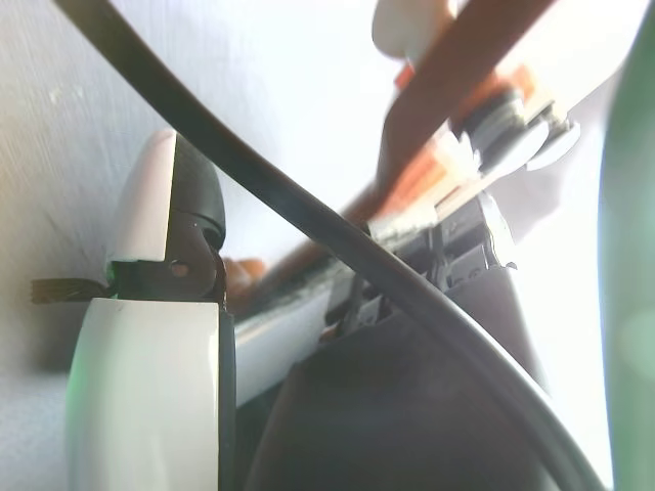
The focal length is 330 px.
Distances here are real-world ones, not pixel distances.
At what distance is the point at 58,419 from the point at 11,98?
10.75 inches

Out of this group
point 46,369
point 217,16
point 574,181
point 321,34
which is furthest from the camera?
point 574,181

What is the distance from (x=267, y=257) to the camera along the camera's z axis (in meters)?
0.280

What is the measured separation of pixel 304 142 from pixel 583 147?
9.14 inches

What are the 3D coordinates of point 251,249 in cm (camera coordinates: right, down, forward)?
(-7.4, -0.4, 25.7)

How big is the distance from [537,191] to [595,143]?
0.187 ft

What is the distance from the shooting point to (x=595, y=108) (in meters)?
0.257

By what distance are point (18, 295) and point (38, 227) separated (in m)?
0.045

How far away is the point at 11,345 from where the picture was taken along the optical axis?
18.1 centimetres

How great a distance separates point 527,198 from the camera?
0.315m

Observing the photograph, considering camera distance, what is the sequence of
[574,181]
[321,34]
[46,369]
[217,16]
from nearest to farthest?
[217,16]
[321,34]
[46,369]
[574,181]

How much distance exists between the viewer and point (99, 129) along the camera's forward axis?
132 millimetres

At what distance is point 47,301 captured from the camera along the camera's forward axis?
6.93 inches

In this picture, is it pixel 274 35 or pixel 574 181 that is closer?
pixel 274 35

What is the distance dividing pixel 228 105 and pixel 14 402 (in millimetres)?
244

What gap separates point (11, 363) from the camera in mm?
190

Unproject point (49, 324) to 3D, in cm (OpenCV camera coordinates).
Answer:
(-17.2, 4.1, 18.9)

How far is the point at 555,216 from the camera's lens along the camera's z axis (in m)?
0.310

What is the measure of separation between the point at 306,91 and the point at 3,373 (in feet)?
0.801

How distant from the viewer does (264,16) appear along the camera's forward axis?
0.140 metres

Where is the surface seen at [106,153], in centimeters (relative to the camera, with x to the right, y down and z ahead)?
(-10.2, -4.3, 14.1)

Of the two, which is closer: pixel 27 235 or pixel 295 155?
pixel 27 235

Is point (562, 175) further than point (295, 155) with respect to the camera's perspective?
Yes
